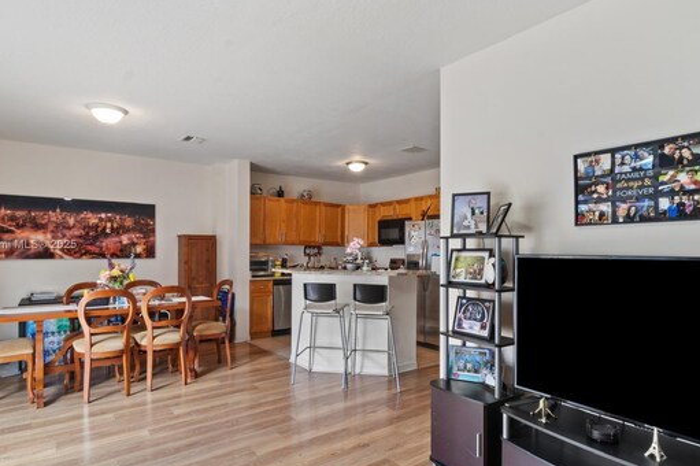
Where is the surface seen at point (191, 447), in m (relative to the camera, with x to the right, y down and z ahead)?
(-1.09, 1.48, 2.78)

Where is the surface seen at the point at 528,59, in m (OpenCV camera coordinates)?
(1.07, -1.04, 2.57)

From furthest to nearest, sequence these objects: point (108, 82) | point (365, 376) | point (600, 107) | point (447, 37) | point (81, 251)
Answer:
point (81, 251) → point (365, 376) → point (108, 82) → point (447, 37) → point (600, 107)

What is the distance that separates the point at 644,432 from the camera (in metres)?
1.94

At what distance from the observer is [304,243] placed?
286 inches

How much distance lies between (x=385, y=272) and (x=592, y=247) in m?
2.82

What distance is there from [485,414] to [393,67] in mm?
2434

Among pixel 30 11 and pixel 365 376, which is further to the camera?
pixel 365 376

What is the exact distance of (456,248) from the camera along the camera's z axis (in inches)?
111

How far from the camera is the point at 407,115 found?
4.26m

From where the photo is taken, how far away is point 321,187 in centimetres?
782

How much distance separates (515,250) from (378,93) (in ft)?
6.38

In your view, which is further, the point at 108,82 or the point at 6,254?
the point at 6,254

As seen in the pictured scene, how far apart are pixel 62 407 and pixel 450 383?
3264 mm

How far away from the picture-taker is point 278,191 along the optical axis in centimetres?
713

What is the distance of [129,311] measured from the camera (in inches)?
150

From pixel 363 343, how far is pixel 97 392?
2673 mm

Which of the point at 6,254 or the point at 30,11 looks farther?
the point at 6,254

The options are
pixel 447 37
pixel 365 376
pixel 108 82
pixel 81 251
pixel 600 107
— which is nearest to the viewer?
pixel 600 107

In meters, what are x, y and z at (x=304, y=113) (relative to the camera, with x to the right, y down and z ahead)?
(-0.45, -1.18, 4.14)

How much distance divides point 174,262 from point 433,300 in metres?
3.93

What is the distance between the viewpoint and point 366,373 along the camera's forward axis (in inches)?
180

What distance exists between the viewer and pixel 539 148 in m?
2.48
